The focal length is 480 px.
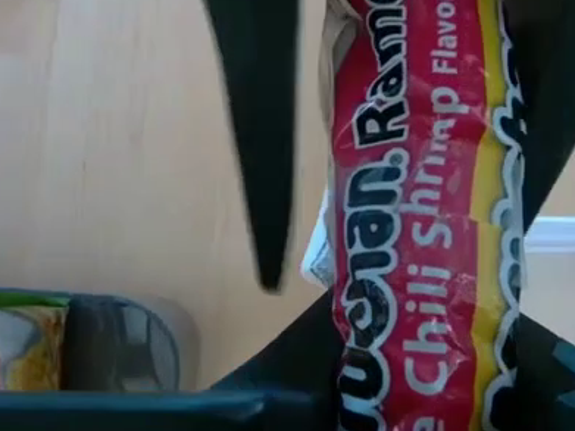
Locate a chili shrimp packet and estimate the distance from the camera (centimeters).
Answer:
(418, 194), 6.8 centimeters

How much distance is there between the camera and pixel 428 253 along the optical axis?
65mm

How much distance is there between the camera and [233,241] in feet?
0.80

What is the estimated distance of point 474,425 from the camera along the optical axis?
0.06 meters

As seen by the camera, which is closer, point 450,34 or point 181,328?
point 450,34

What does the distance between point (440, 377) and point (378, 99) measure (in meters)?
0.04

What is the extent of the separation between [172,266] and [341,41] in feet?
0.60

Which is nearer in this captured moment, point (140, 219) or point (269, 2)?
point (269, 2)

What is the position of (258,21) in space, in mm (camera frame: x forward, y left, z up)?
(74, 4, 30)

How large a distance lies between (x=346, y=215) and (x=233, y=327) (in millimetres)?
180

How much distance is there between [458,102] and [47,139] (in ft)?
0.75

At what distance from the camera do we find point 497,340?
0.06 metres

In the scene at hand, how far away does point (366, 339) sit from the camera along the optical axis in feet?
0.21

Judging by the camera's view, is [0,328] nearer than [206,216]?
Yes

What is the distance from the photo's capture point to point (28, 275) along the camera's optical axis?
24.2 centimetres

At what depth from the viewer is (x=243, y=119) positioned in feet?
0.26

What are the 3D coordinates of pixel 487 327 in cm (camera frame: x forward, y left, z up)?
(6.2, -2.7, -1.5)

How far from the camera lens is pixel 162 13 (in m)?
0.26
